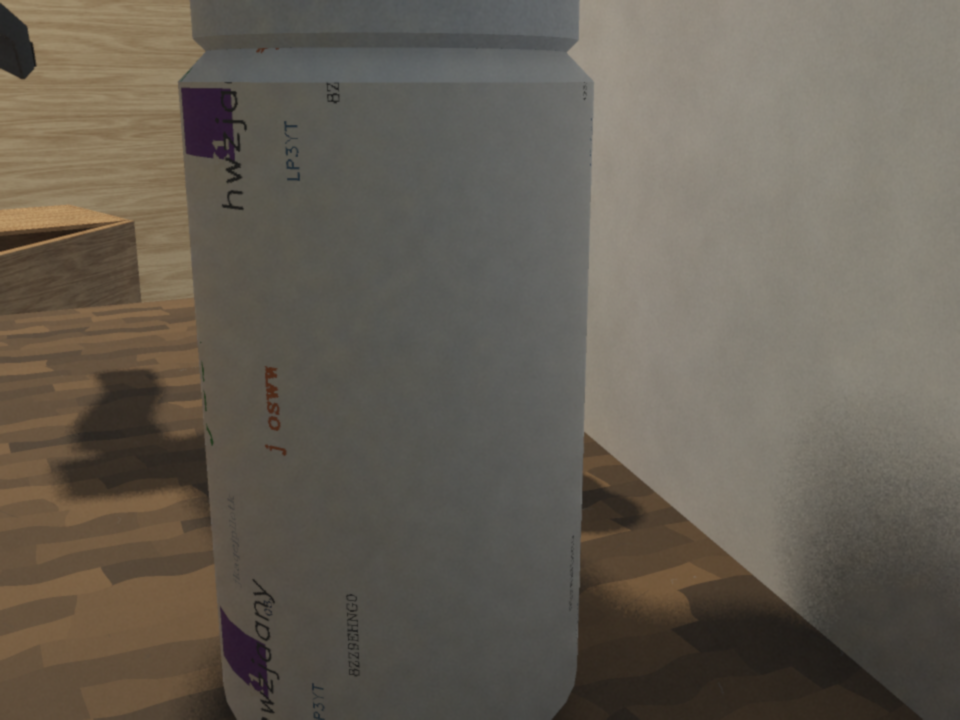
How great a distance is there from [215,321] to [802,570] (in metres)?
0.150

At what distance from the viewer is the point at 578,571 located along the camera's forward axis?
200 millimetres

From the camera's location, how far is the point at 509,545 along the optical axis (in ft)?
0.571

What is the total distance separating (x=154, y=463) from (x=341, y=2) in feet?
0.744

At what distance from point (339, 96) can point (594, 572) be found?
157mm

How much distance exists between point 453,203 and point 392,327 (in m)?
0.021

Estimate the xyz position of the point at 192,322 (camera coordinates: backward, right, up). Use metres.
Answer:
(-0.532, -0.151, 0.020)

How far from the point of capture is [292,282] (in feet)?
0.516

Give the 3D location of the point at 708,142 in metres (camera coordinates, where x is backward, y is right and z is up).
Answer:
(-0.267, 0.060, 0.057)

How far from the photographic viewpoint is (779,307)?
24.1 centimetres

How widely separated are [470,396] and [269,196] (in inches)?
1.74

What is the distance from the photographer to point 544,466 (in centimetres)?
17.6

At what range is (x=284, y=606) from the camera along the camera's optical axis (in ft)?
0.572

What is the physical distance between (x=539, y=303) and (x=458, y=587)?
0.050 m

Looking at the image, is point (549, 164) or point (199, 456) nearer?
point (549, 164)

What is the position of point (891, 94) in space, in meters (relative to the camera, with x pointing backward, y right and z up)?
(-0.198, 0.080, 0.052)

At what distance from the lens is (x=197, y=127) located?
16.3cm

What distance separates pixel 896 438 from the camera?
0.671ft

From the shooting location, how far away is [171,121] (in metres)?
3.517

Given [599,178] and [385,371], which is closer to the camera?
[385,371]

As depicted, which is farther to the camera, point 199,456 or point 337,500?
point 199,456
